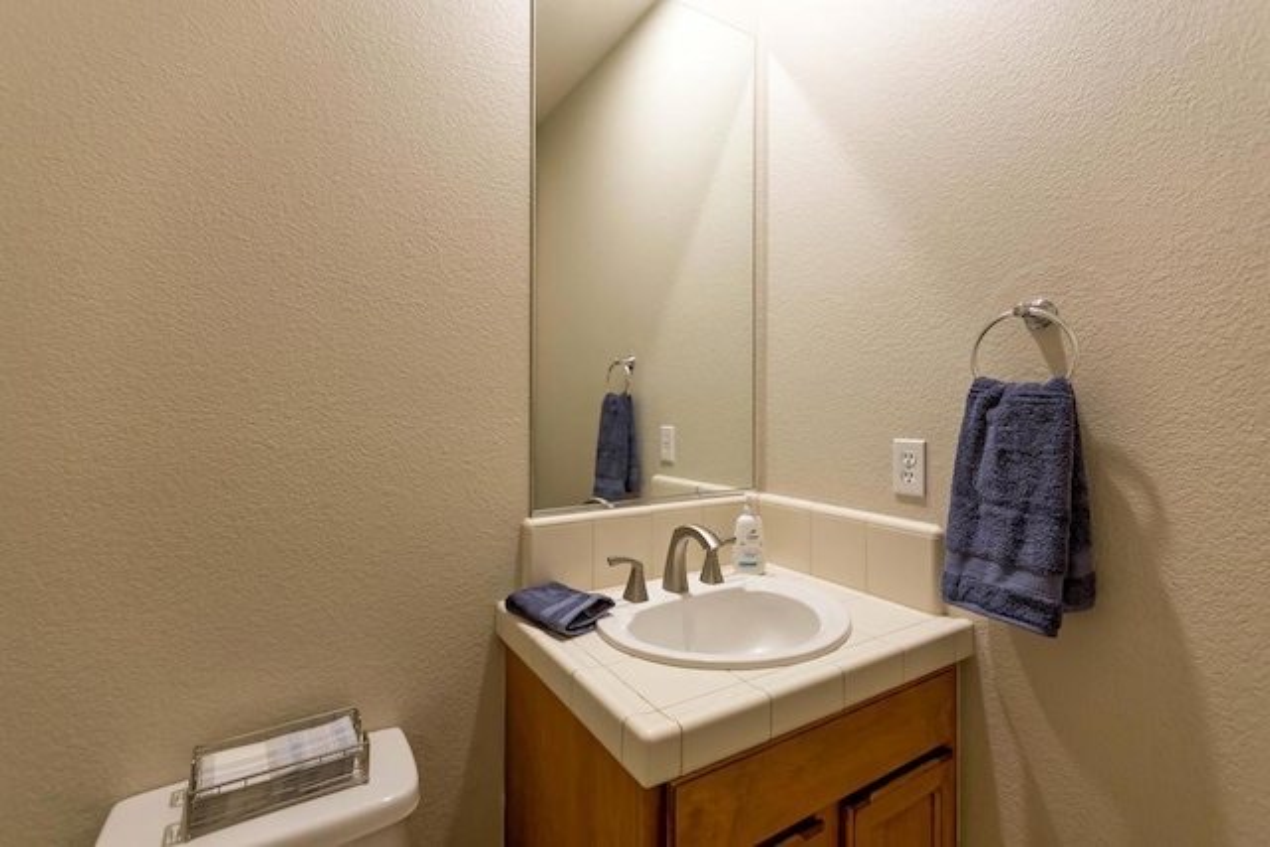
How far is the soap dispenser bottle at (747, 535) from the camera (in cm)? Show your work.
Opposite edges: (746, 496), (751, 574)
Actual size ≈ 17.6 cm
Size in pixels = √((751 − 746)² + (574 − 496)²) = 78 px
Focal length ≈ 580 px
Distance from the camera = focal length × actual size / size in pixels = 580 × 17.6 / 78 = 130.9 cm
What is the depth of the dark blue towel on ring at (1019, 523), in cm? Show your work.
Opposite edges: (1051, 378), (1050, 638)
Actual size ≈ 39.3 cm
Size in pixels = √((1051 − 1050)² + (638 − 378)²) = 260 px
Distance from the camera = focal length × actual size / size in pixels = 580 × 39.3 / 260 = 87.7 cm
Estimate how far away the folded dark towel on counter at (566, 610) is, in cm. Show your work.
Opposite edges: (507, 596), (598, 621)
Actual size ≈ 17.2 cm
Size in pixels = √((598 − 507)² + (621 − 596)²) = 94 px
Distance from the camera = focal length × actual size / size in pixels = 580 × 17.2 / 94 = 106.1 cm
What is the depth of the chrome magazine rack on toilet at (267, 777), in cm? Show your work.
Opposite edges: (165, 833), (368, 766)
Actual size ≈ 31.9 cm
Size in pixels = √((368 − 165)² + (833 − 766)²) = 214 px
Distance from the camera = focal length × actual size / size in pixels = 580 × 31.9 / 214 = 86.5 cm
